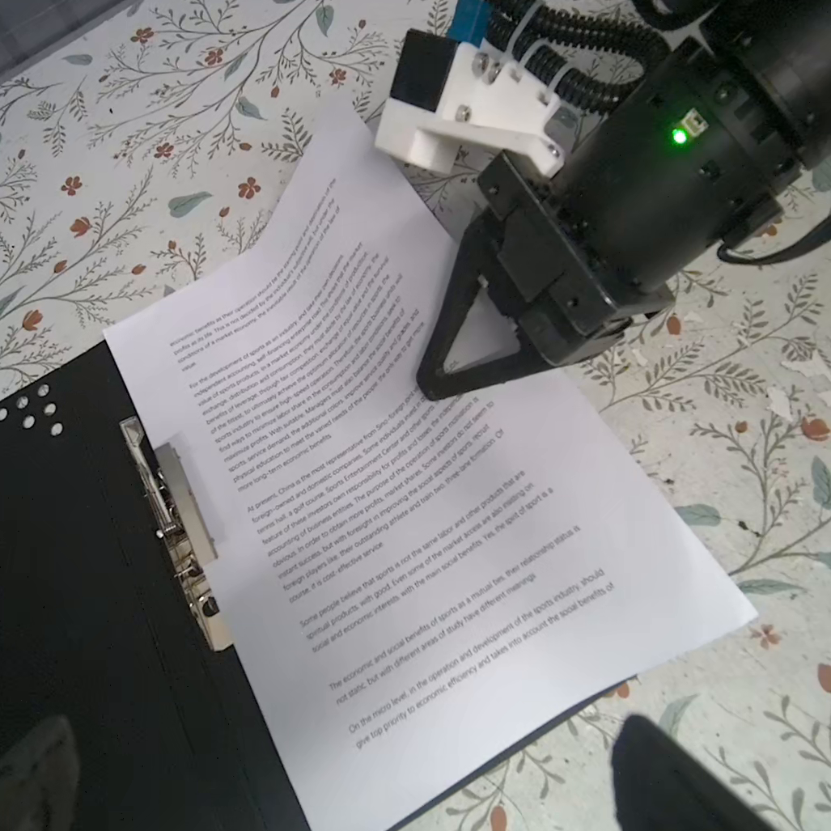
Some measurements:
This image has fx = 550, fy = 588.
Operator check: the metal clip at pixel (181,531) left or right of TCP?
left

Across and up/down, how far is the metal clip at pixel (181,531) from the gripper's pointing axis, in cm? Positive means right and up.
(-8.4, -8.9)

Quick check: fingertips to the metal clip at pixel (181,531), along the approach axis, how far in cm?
18.6

